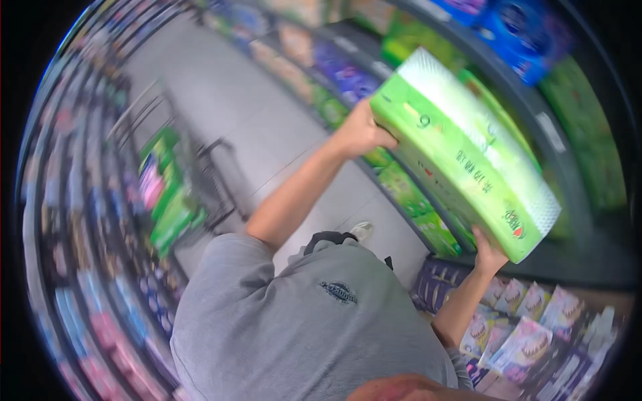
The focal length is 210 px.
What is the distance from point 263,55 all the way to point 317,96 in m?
0.67

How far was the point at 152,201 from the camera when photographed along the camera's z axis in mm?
750

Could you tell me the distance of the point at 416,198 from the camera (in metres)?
1.08

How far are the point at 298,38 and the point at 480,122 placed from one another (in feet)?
3.93

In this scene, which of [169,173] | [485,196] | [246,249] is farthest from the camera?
[169,173]

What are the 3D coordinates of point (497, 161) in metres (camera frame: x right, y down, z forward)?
(0.178, -0.052, 0.162)

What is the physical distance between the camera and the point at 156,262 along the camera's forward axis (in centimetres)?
108.0

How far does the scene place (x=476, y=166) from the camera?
0.565ft

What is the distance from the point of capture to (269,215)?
0.31 meters

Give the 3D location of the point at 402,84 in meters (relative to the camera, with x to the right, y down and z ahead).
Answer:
(0.078, -0.136, 0.183)

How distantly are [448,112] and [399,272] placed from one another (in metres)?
1.56

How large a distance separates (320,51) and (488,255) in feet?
3.75

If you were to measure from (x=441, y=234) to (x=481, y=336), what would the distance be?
2.170ft

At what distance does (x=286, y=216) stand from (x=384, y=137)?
184 mm

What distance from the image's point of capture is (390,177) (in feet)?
3.83

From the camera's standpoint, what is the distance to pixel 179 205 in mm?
712

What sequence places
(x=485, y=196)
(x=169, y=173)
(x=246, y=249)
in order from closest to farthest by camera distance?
1. (x=485, y=196)
2. (x=246, y=249)
3. (x=169, y=173)

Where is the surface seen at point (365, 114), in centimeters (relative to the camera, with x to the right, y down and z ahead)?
(4.6, -12.6, 25.1)

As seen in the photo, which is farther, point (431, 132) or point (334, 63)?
point (334, 63)

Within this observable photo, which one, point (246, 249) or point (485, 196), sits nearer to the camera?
point (485, 196)

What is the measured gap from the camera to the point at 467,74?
373 mm

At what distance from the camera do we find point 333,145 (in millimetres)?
275
